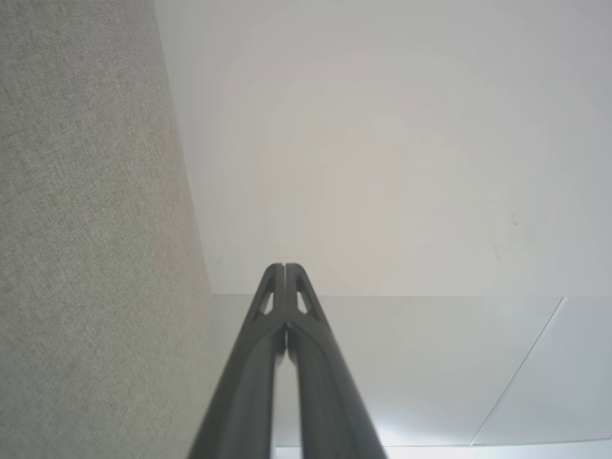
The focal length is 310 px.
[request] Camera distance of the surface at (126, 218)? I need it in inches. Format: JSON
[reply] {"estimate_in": 9.0}
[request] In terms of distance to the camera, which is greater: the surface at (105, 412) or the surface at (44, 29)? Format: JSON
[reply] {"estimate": "surface at (105, 412)"}
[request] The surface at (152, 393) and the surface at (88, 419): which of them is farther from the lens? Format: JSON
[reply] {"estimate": "surface at (152, 393)"}
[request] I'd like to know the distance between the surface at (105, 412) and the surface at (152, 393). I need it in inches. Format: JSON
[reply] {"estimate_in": 2.7}
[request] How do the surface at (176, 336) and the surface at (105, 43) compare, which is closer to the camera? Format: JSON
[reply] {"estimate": "surface at (105, 43)"}
